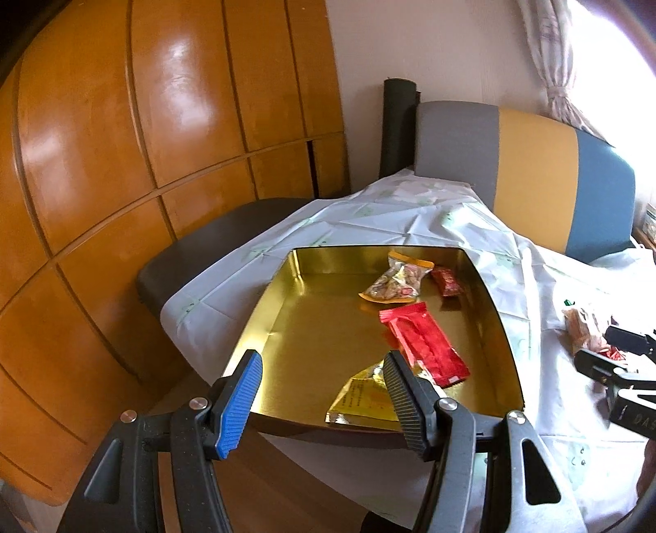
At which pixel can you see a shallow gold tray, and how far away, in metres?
(287, 328), 0.329 metres

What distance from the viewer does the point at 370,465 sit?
7.37 inches

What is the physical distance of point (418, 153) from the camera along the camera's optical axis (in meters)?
0.938

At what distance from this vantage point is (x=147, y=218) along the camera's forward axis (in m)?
0.602

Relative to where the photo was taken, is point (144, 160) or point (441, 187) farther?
point (441, 187)

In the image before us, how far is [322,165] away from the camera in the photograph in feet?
4.030

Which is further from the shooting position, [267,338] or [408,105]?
[408,105]

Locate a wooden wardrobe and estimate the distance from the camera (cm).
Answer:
(123, 164), 47.7 cm

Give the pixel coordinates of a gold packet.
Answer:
(361, 400)

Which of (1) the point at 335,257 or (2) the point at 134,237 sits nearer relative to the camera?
(1) the point at 335,257

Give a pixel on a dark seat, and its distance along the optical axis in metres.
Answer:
(213, 250), 0.570 metres

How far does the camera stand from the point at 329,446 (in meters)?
0.212

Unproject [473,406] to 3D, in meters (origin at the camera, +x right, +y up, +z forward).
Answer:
(0.151, -0.119, 0.199)

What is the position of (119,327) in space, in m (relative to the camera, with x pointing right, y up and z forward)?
(-0.629, -0.126, 0.586)

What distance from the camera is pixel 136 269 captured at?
0.611 metres

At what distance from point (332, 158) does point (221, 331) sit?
49.04 inches

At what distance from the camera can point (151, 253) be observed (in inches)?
25.30

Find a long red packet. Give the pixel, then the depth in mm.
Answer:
(422,345), 250 mm

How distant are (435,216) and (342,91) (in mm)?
1187

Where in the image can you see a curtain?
(554, 62)

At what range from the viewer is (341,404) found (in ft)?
0.691

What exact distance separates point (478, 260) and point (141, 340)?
0.945m

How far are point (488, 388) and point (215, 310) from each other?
1.285 ft
